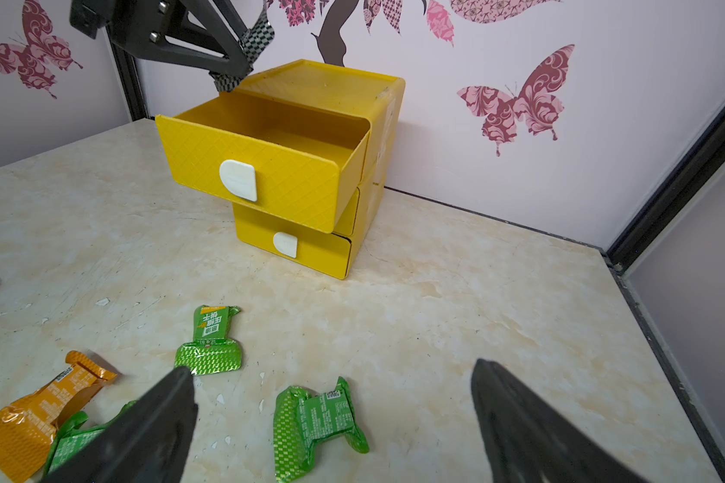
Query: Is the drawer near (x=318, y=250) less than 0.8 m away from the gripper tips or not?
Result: yes
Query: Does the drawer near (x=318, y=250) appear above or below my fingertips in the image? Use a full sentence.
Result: In the image, the drawer near (x=318, y=250) is above the fingertips.
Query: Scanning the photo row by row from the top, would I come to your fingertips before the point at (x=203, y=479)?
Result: Yes.
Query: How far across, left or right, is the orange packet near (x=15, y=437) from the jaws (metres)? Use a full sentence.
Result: The lateral shift required before the jaws line up with the orange packet near (x=15, y=437) is 0.270 m left.
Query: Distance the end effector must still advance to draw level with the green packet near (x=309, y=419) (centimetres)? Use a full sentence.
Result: The gripper's remaining advance to be level with the green packet near (x=309, y=419) is 9.9 cm.
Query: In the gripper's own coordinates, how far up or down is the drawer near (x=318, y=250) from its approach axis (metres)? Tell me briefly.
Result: You'd move 0.134 m down.
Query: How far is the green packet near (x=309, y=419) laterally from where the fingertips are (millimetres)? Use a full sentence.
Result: The TCP must translate sideways to align with the green packet near (x=309, y=419), by 26 mm left.
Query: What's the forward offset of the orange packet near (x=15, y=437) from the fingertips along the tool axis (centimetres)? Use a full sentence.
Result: Looking down the gripper's axis, the fingertips are behind the orange packet near (x=15, y=437) by 7.6 cm.
